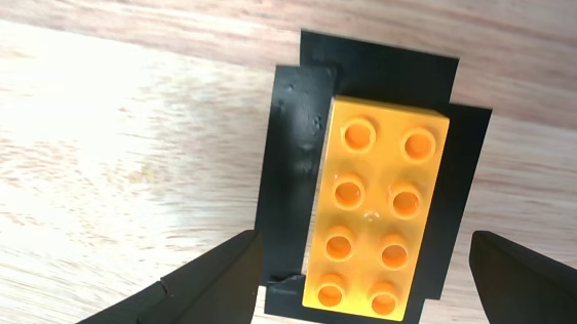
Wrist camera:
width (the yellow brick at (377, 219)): 0.032 metres.
